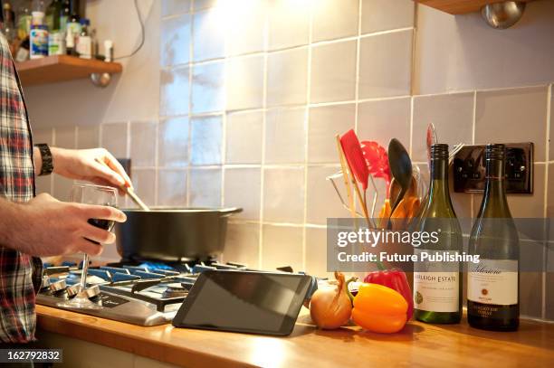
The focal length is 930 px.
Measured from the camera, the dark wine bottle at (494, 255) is 1.54 meters away.
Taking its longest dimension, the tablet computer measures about 0.20 meters.
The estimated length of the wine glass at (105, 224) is 0.21 meters.
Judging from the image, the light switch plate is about 0.14 meters long.
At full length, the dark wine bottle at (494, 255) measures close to 0.29 meters.
